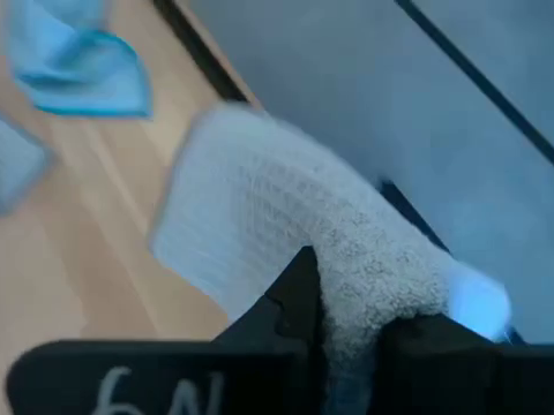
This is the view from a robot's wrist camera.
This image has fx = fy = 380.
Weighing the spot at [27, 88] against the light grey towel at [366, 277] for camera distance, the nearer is the light grey towel at [366, 277].
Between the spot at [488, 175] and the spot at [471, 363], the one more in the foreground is the spot at [471, 363].
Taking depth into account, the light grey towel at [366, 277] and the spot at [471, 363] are 4 centimeters apart.
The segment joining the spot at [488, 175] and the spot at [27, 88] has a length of 146 centimeters.
